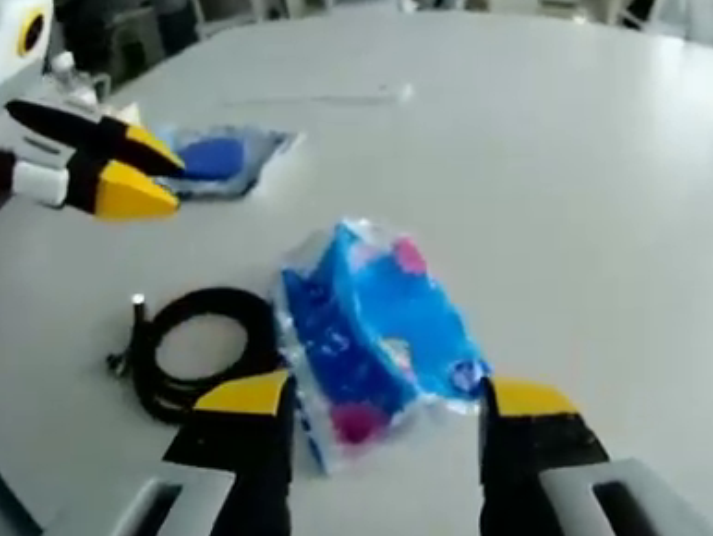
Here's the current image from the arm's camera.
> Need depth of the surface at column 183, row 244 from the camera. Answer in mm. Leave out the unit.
326
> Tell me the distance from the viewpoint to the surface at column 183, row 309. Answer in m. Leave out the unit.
0.266
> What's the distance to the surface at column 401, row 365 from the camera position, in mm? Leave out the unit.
184
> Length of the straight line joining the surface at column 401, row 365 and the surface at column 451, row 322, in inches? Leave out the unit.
2.2
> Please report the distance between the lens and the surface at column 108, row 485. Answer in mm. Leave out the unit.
180
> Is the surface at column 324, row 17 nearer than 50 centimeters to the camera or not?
no
